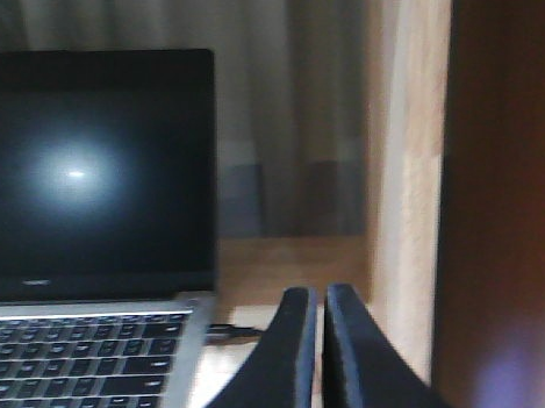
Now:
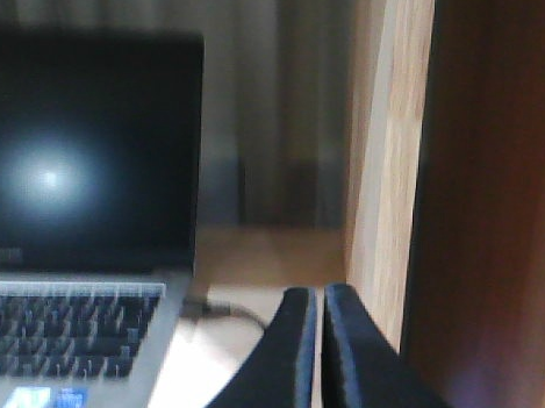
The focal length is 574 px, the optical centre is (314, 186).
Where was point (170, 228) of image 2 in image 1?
[191, 249]
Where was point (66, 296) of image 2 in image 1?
[92, 330]
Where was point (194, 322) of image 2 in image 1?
[221, 350]
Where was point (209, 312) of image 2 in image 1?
[236, 337]
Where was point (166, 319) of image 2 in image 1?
[192, 348]
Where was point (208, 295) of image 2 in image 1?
[233, 318]
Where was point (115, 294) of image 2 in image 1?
[141, 324]
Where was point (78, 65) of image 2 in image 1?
[87, 88]
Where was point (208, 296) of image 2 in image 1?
[233, 320]
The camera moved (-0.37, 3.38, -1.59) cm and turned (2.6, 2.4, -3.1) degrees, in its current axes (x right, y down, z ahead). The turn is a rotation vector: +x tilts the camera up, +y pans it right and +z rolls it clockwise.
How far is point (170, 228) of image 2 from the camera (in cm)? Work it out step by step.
In image 1: (191, 249)
Lens distortion: small
Corrected for the turn = (191, 249) rotated by (-2.6, -2.4, 3.1) degrees = (161, 269)
Parallax in y = 269 - 228 = 41 px
Pixels from centre = 269 - 186 = 83 px
Depth = (focal length · move down - pixels from centre · move ahead) / parallax = (574 · 3.38 - 83 · (-1.59)) / 41 = (1940.12 - (-131.97)) / 41 = 2072.09 / 41 = 50.5 cm
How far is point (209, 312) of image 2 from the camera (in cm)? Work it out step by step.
In image 1: (236, 337)
Lens distortion: small
Corrected for the turn = (236, 337) rotated by (-2.6, -2.4, 3.1) degrees = (201, 361)
Parallax in y = 361 - 312 = 49 px
Pixels from centre = 361 - 186 = 175 px
Depth = (focal length · move down - pixels from centre · move ahead) / parallax = (574 · 3.38 - 175 · (-1.59)) / 49 = (1940.12 - (-278.25)) / 49 = 2218.37 / 49 = 45.3 cm
